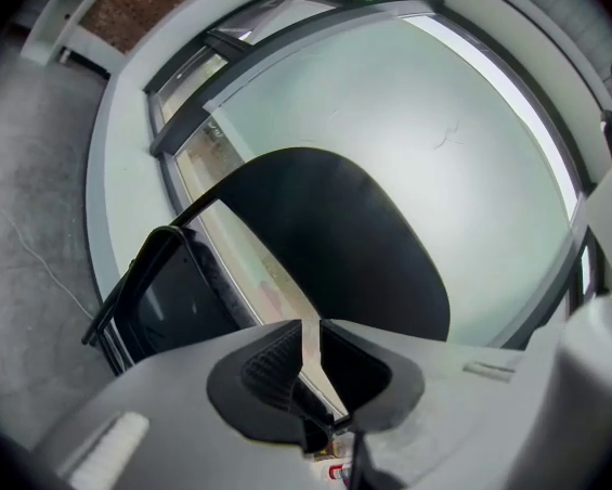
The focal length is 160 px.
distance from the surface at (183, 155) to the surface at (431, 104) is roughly 1.147m
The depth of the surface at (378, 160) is 0.466m.
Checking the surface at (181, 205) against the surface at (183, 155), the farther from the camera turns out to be the surface at (183, 155).
